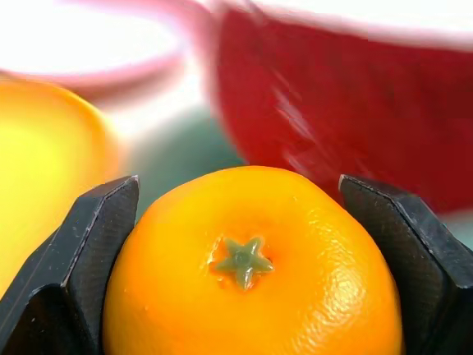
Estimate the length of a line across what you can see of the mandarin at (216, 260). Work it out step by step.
Physical size: about 5.9 cm
Opposite edges: (117, 260), (383, 260)
Size in pixels = 383 - 117 = 266 px
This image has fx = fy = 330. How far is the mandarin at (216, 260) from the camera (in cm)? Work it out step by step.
Depth = focal length * physical size / size in pixels = 330 * 5.9 / 266 = 7.3 cm
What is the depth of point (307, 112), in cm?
14.4
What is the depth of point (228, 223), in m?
0.075
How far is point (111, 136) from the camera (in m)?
0.202
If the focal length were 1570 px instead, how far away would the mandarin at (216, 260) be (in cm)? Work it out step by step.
Depth = focal length * physical size / size in pixels = 1570 * 5.9 / 266 = 34.8 cm
